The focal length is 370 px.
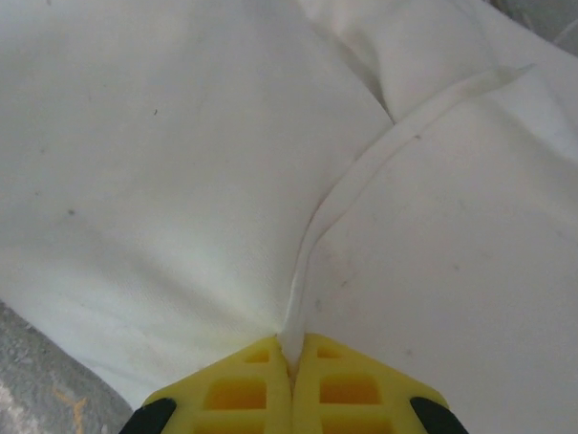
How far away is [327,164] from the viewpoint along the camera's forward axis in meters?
0.131

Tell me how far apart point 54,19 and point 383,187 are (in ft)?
0.436

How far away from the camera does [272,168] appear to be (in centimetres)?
12.6

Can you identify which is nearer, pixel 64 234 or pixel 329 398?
pixel 329 398

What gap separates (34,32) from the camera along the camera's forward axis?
0.130 meters

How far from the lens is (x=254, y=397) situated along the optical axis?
0.239ft

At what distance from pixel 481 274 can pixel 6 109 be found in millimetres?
186

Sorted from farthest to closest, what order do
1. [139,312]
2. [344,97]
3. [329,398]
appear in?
1. [344,97]
2. [139,312]
3. [329,398]

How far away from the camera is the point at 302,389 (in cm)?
6.7

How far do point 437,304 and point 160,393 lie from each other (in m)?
0.110

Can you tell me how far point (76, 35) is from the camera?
0.430 ft

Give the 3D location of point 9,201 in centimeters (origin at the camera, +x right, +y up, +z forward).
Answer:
(-9.4, 0.5, 12.4)

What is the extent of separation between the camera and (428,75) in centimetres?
14.1

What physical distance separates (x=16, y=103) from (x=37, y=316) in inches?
2.91

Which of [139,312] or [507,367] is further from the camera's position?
[507,367]

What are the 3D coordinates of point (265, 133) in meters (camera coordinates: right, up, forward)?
(-0.008, 0.029, 0.128)

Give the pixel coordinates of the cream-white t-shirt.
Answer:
(173, 129)

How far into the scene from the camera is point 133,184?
125 millimetres
